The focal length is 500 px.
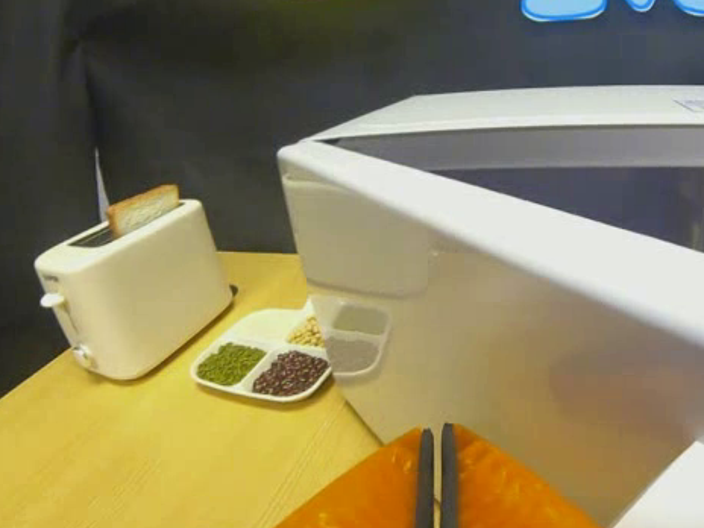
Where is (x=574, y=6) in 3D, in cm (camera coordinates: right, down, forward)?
(26.9, -37.8, 50.6)

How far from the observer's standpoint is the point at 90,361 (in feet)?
1.67

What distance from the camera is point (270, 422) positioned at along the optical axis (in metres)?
0.43

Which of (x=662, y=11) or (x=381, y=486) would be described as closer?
(x=381, y=486)

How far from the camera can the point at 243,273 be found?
2.626 ft

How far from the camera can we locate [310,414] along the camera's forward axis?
42.7 centimetres

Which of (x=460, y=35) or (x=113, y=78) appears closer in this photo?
(x=460, y=35)

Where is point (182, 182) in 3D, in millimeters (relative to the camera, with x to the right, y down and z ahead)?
(-315, -164, 868)

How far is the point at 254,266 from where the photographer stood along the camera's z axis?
827mm

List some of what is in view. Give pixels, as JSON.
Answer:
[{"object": "round wooden tabletop", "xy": [62, 506]}]

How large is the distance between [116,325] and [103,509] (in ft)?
0.74

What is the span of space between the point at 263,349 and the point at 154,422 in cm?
15.6

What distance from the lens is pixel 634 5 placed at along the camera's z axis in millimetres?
465

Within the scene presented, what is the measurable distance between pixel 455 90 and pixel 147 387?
58.5 centimetres

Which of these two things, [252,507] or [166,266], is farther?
[166,266]

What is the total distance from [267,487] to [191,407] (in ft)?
0.53

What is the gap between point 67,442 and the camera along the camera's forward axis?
0.43 meters

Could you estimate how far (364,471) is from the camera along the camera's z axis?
120 millimetres
